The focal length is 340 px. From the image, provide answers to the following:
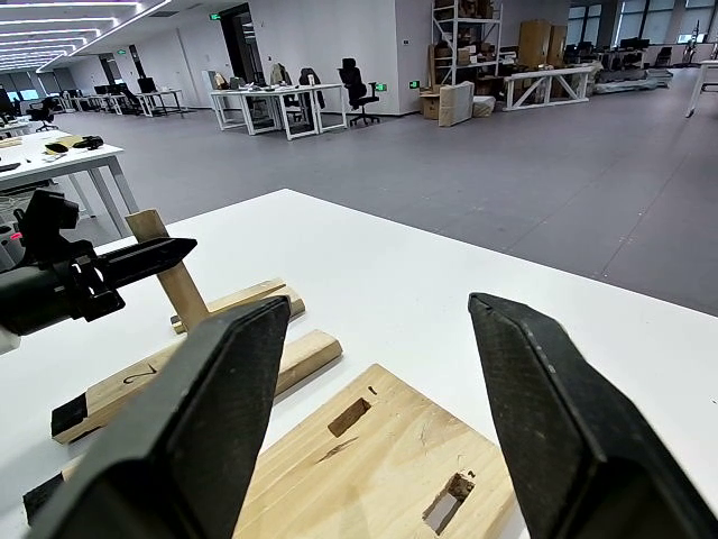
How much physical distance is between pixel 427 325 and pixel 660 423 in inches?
8.01

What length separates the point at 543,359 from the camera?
0.197ft

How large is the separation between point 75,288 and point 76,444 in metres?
0.138

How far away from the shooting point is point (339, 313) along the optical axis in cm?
40.5

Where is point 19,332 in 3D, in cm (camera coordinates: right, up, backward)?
(-25.6, -3.4, -24.5)

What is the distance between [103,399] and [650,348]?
1.617 feet

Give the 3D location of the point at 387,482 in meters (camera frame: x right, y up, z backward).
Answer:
(0.010, -0.121, -0.210)

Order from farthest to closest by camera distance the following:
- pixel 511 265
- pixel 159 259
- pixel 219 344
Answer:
pixel 511 265, pixel 159 259, pixel 219 344

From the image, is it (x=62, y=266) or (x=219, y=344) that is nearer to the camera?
(x=219, y=344)

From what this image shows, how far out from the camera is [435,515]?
0.637 feet

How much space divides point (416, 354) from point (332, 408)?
109 millimetres

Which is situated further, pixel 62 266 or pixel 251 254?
pixel 251 254

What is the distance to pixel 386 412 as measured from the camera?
0.252m

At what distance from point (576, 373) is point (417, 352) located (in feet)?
0.946

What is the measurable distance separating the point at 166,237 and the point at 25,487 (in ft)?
0.726

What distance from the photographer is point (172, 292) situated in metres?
0.316

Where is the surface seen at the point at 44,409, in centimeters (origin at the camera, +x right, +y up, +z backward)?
(-31.1, -11.7, -32.1)

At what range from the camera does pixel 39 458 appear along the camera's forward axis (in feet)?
0.907

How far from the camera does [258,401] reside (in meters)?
0.078

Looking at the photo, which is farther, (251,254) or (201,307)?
(251,254)

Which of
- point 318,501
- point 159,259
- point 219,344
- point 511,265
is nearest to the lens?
point 219,344

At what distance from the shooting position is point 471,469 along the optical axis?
211 millimetres

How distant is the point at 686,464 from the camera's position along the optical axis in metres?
0.224
